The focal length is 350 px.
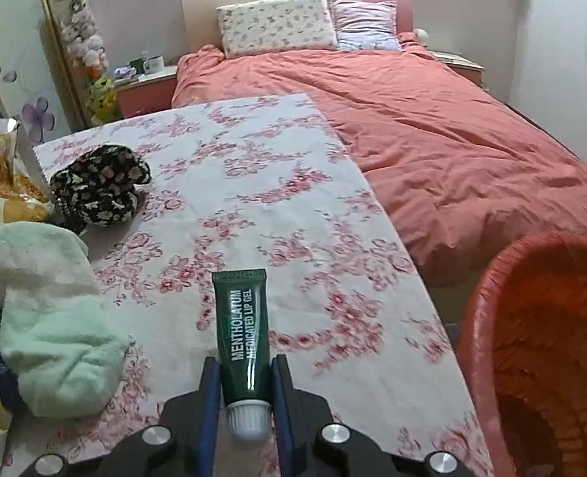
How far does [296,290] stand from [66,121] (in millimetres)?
2465

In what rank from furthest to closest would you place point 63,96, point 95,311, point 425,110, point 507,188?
point 63,96 → point 425,110 → point 507,188 → point 95,311

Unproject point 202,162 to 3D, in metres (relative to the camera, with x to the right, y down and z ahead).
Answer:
(-0.078, -0.068, 0.300)

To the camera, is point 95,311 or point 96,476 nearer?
point 96,476

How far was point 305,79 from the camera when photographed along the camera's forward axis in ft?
4.628

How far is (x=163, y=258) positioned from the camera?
20.6cm

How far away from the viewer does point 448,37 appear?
2.200 metres

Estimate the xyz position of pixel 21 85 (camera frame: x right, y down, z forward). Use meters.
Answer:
(-1.433, -0.919, 1.381)

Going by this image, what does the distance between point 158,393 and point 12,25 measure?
2.227m

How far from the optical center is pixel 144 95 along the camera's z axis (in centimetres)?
186.3

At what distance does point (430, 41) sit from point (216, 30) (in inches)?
60.29

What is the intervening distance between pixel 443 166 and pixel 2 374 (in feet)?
2.874

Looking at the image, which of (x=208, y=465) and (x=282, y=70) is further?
(x=282, y=70)

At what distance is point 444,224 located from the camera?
63.4cm

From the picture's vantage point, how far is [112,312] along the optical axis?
0.173 m

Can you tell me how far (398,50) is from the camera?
6.251 feet

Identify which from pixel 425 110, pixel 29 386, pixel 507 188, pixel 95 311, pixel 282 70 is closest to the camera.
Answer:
pixel 29 386

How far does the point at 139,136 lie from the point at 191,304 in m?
0.271

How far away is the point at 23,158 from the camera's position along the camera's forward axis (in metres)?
0.213

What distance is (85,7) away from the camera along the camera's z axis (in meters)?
1.576

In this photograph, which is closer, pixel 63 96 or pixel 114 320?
pixel 114 320

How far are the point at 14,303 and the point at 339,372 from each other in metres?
0.160

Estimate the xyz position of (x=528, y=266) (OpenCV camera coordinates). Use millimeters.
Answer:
(180, 14, 225)
